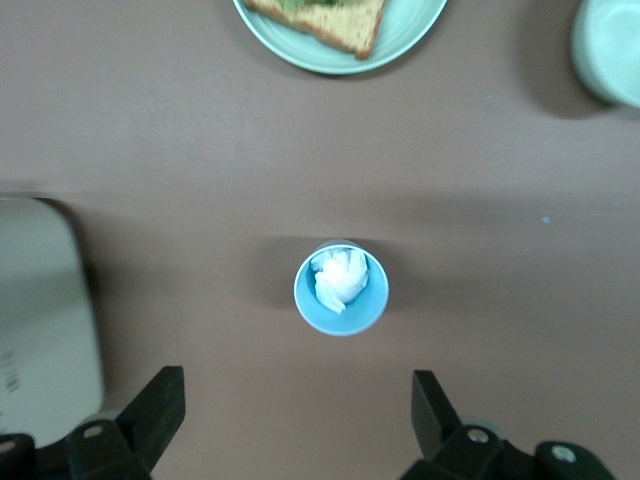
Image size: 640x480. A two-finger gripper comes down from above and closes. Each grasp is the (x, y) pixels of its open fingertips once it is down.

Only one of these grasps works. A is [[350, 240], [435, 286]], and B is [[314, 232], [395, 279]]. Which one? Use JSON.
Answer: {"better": "B", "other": "slips"}

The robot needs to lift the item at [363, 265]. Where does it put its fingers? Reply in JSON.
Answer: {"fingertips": [[293, 277], [385, 269]]}

